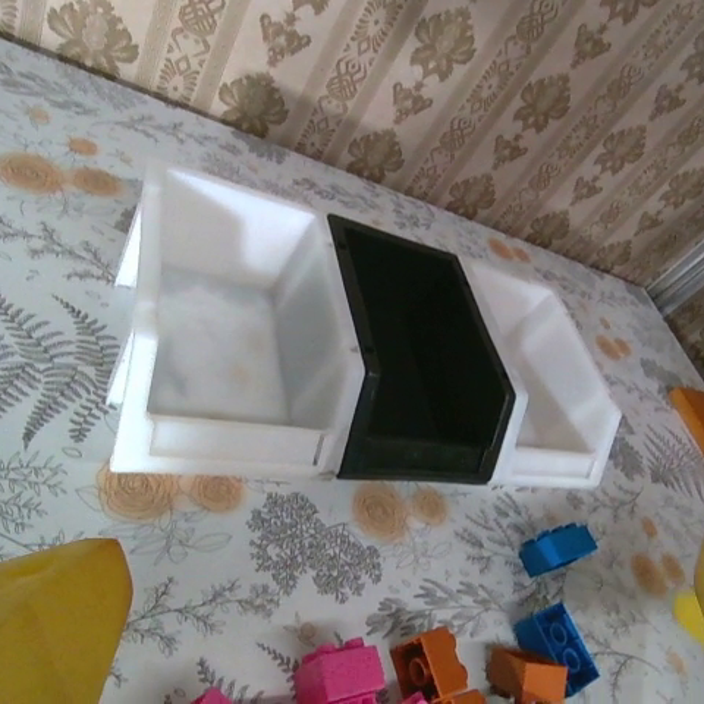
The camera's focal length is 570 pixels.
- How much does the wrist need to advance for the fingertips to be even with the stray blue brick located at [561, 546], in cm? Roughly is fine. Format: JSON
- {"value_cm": 23}
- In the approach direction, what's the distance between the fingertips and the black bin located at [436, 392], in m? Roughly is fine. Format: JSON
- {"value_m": 0.32}
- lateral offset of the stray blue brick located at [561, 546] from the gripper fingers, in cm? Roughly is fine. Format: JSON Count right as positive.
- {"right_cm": 11}
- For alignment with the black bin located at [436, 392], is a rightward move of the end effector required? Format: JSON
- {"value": true}
